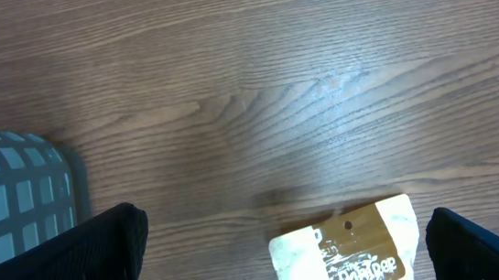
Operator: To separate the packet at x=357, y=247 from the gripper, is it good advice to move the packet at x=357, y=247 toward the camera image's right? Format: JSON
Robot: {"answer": "yes"}
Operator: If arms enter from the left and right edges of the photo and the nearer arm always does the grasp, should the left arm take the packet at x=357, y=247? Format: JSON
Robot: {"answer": "no"}
